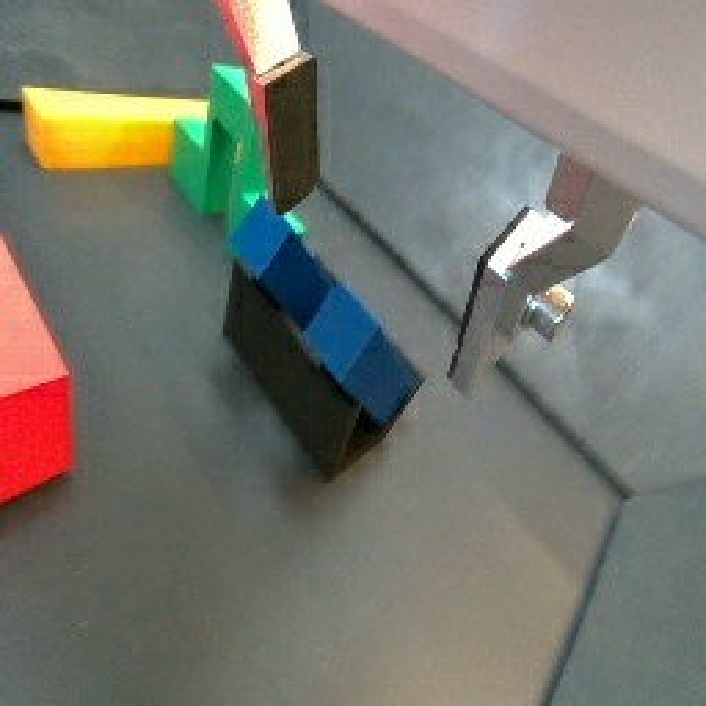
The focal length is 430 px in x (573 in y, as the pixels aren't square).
Input: Depth estimate for pixel (216,536), please. Answer in cm. Just the number.
Output: 22
Input: I'd like to know the distance between pixel (216,536) and pixel (117,671). Answer in cm. Just the number.
Output: 6
Input: What's the camera depth reading for pixel (266,641) (cm)? Just the number.
Output: 20
Input: Looking at this photo, what's the depth of pixel (117,671) (cm)? Just the number.
Output: 17
Input: In this picture, how far from the camera is pixel (437,296) (cm)? Just the number.
Output: 46
